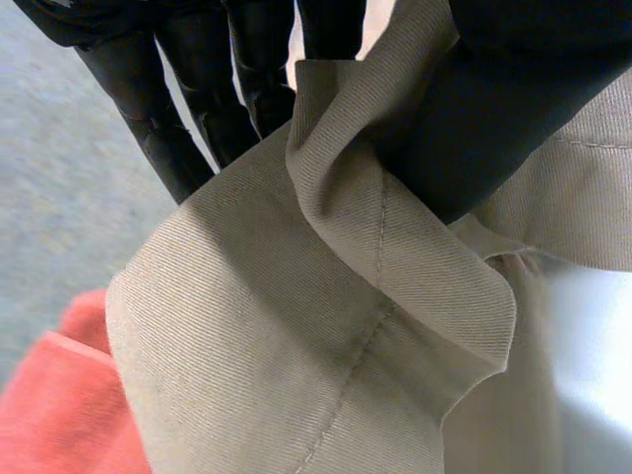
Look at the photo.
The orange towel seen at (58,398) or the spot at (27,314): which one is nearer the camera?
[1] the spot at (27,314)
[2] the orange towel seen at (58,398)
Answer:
[2] the orange towel seen at (58,398)
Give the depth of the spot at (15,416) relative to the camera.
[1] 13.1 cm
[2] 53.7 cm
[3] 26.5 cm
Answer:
[3] 26.5 cm
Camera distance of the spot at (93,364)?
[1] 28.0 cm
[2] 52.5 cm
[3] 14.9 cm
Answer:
[1] 28.0 cm
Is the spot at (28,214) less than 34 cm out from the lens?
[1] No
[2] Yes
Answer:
[1] No
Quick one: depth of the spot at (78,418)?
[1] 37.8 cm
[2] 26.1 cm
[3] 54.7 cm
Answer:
[2] 26.1 cm
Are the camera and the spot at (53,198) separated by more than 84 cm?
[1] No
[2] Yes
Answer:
[1] No
